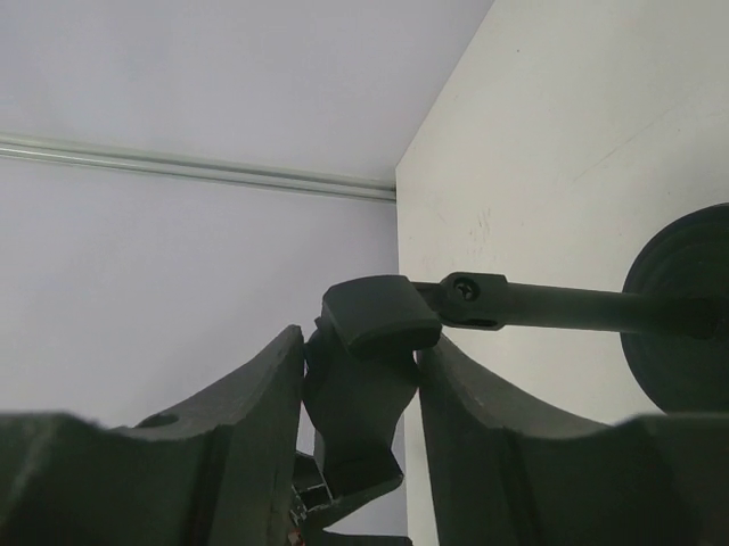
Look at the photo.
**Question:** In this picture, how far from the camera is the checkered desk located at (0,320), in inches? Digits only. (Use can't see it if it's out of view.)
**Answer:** can't see it

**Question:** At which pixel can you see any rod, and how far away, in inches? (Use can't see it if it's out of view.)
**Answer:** (547,305), 7.1 inches

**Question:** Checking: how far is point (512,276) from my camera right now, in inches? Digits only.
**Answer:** 15.8

